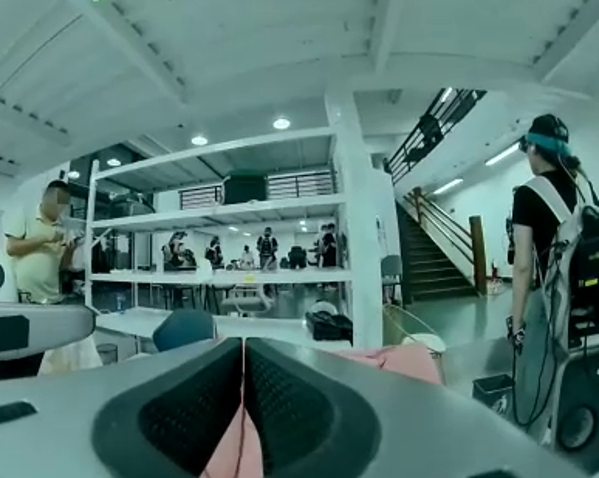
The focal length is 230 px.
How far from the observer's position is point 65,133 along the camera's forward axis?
2053 millimetres

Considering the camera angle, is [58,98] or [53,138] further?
[53,138]

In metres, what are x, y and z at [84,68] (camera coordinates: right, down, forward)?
(-1.924, -1.619, 1.279)

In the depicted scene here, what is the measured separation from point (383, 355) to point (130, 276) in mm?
1563

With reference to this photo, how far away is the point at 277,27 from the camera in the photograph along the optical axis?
1457 mm

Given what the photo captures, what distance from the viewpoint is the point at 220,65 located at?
5.793 ft

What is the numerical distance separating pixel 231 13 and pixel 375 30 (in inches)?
45.07

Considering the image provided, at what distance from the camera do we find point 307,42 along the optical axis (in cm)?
166.0

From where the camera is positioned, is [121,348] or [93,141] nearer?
[121,348]

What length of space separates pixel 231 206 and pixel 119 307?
4.950 feet

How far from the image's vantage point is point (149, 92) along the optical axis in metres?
1.874

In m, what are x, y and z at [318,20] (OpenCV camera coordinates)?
(0.228, -1.699, 1.445)

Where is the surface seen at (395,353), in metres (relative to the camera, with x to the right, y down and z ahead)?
(0.266, 0.306, 0.598)

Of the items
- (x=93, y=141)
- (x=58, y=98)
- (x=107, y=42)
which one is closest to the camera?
(x=107, y=42)

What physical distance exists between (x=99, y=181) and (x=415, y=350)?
2.383m

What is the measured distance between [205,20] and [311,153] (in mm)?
1339

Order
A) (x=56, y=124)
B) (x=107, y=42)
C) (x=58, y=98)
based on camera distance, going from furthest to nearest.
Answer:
(x=56, y=124), (x=58, y=98), (x=107, y=42)

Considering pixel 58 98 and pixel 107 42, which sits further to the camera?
pixel 58 98

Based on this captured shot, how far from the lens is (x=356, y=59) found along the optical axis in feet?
6.142

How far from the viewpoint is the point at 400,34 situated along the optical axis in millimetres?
1597

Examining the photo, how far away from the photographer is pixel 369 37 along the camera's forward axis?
5.413 ft

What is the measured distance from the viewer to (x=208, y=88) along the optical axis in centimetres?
203.4

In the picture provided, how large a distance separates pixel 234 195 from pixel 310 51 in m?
1.560
